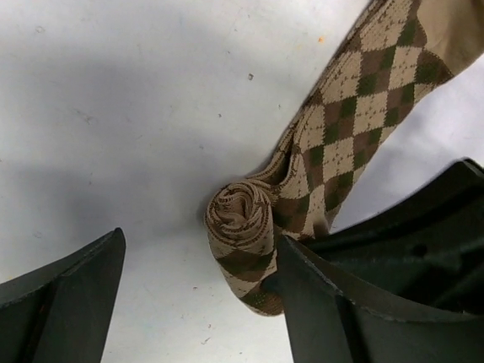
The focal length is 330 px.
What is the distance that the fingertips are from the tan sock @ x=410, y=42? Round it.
0.17 m
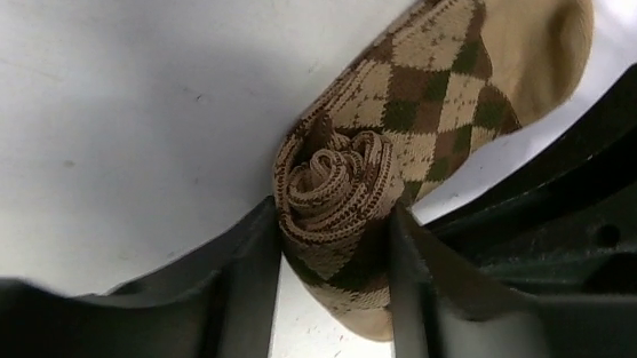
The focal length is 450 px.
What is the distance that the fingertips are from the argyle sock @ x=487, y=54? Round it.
0.08 m
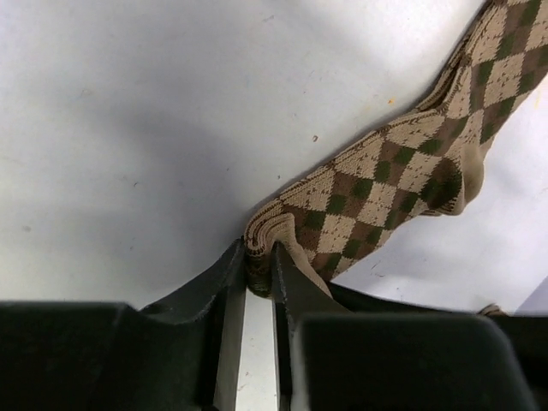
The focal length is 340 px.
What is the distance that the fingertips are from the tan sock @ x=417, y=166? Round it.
0.10 m
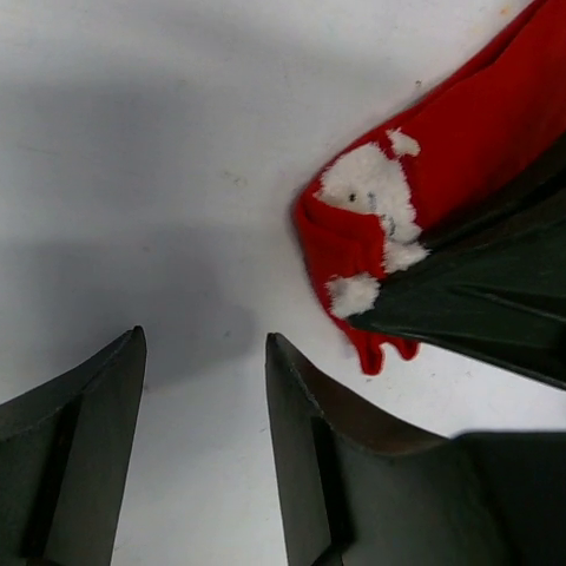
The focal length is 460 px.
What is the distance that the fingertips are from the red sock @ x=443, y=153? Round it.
0.11 m
